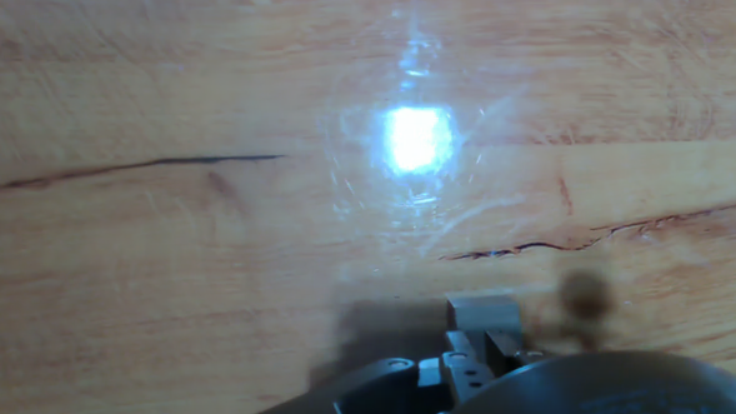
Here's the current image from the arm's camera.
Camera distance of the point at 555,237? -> 29.6cm
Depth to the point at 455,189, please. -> 29.9cm
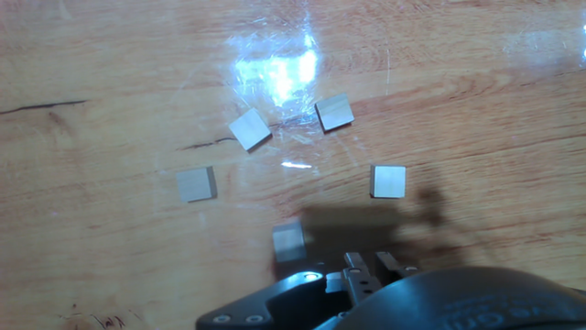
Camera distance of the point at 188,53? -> 41.4cm
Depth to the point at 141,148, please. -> 42.2cm
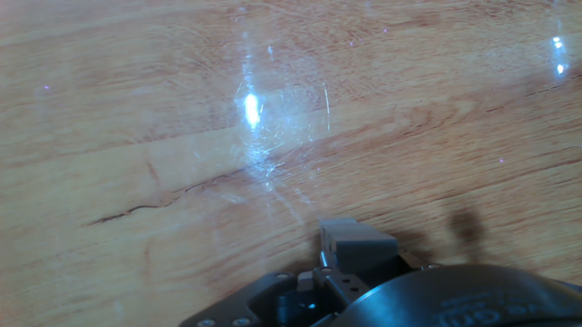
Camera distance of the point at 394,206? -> 35.2cm
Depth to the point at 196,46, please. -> 34.9cm
